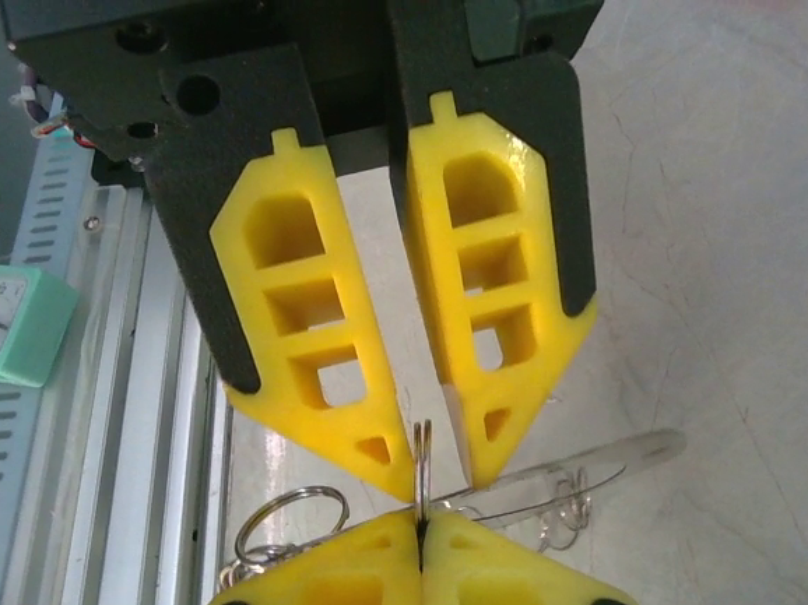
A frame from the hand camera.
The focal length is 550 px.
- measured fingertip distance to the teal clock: 28.9 cm
